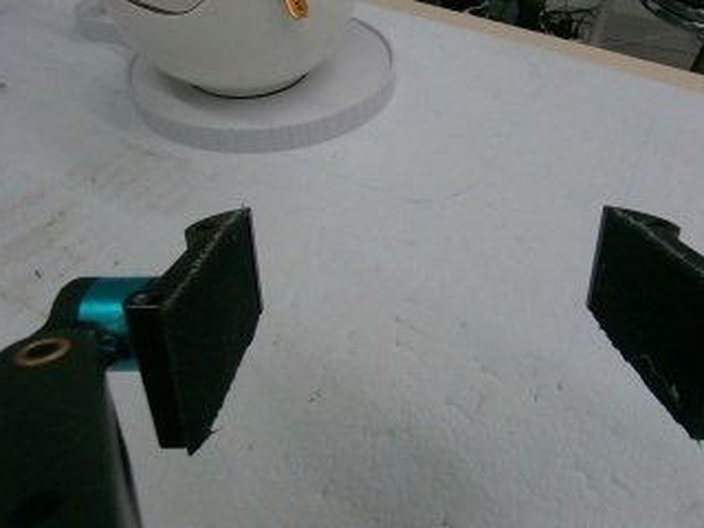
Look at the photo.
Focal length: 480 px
Pick the farther one: the bowl at column 238, row 42 or pixel column 31, row 366.
=> the bowl at column 238, row 42
In terms of depth, which comes first from the camera: pixel column 203, row 315 or pixel column 214, row 460?
=> pixel column 203, row 315
What distance separates pixel column 414, row 93 from the camera in cm?
=> 30.0cm
need distance the bowl at column 238, row 42 to pixel column 214, row 460
I need it in cm.
=> 18.5cm
